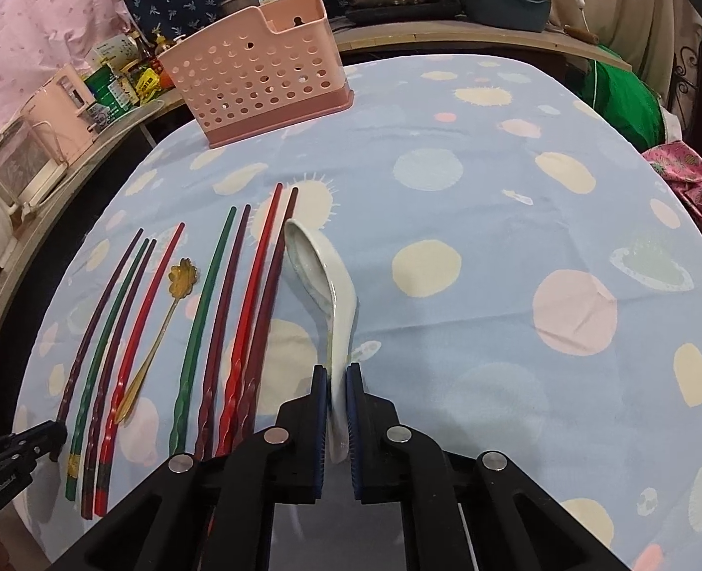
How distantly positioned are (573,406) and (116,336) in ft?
0.917

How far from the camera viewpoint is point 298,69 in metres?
0.255

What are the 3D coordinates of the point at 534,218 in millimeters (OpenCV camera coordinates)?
(105, -39, 151)

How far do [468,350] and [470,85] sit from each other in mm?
311

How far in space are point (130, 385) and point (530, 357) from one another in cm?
22.0

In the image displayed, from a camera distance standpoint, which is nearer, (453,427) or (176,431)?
(453,427)

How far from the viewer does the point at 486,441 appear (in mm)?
99

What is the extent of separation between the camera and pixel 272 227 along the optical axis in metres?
0.199

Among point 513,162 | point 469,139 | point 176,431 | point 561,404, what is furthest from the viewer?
point 469,139

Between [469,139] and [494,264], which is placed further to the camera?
[469,139]

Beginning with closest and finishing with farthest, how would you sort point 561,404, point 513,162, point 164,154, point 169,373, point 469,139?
point 561,404 → point 169,373 → point 513,162 → point 469,139 → point 164,154

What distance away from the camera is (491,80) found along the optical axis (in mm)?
284

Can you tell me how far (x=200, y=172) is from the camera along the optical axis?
0.961ft

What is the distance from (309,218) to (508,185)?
0.426 feet

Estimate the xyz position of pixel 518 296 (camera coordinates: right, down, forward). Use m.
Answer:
(0.078, 0.005, 0.128)

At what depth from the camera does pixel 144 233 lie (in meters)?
0.254

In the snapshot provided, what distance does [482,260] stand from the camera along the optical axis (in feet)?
0.475

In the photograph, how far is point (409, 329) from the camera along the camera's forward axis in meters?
0.135

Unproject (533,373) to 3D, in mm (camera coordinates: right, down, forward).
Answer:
(76, 35, 108)

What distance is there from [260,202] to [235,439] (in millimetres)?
166

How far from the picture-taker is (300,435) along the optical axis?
0.074 meters

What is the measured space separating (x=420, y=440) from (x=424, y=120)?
25.3 cm

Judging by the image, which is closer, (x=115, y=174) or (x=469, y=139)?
(x=469, y=139)
